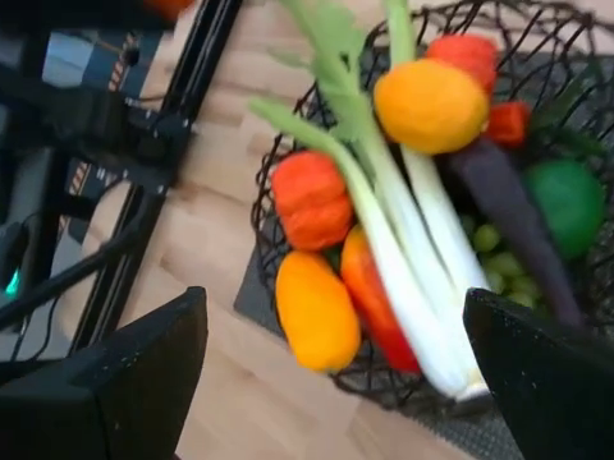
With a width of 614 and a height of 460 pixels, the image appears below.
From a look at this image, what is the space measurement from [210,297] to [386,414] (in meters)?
0.273

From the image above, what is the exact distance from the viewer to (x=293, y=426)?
442mm

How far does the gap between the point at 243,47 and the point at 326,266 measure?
437 millimetres

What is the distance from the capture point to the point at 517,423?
3.43 inches

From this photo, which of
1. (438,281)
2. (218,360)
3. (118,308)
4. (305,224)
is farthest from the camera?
(118,308)

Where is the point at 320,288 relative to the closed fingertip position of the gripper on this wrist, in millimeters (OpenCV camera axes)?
(0, 24, 200)

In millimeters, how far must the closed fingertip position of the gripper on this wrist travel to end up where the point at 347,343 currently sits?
190

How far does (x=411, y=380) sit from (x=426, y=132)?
0.610 ft

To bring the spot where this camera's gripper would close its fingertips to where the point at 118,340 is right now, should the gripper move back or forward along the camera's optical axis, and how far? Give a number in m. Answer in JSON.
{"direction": "back", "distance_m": 0.035}

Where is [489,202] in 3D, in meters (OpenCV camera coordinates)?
(0.124, -0.019, 0.283)

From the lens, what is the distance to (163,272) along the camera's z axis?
24.26 inches

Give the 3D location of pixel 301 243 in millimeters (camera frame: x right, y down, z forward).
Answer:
(-4, 10, 325)

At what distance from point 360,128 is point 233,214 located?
0.934 feet

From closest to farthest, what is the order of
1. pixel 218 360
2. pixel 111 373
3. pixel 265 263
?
pixel 111 373 < pixel 265 263 < pixel 218 360

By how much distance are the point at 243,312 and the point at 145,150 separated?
28.1 centimetres

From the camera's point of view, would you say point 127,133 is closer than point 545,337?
No

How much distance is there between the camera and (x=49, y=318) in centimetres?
69.4

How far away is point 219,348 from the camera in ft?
1.718

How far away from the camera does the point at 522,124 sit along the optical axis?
0.329 meters

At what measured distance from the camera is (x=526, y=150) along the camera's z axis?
337 mm

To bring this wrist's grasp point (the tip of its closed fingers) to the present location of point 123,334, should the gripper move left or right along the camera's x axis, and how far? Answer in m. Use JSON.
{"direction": "left", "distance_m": 0.044}

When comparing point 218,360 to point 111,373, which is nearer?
point 111,373

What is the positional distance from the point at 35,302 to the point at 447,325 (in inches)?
21.10

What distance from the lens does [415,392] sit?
294mm

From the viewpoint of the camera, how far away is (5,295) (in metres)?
0.728

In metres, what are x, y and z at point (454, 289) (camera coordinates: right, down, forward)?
(0.090, 0.036, 0.254)

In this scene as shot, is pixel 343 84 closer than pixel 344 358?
No
